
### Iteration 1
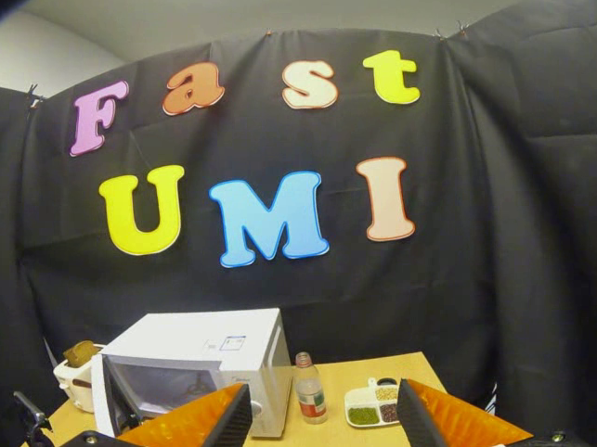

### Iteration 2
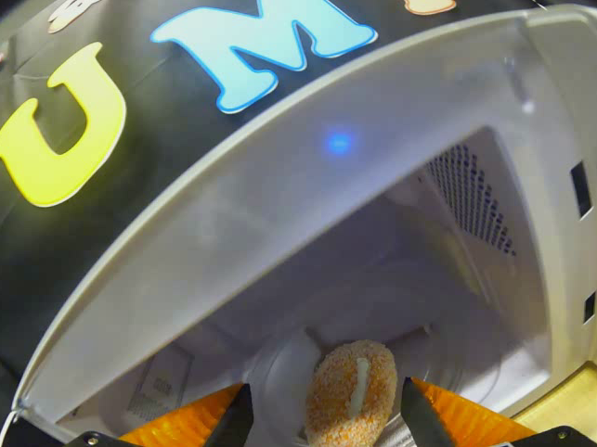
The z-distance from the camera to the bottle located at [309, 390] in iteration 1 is 52.3 cm.
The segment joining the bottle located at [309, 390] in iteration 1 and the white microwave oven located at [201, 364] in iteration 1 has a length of 23.4 cm.
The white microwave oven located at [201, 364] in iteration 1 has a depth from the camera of 49.5 cm.
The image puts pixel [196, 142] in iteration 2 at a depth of 40.5 cm.
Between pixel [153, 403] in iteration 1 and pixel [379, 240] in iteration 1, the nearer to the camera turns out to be pixel [153, 403] in iteration 1.
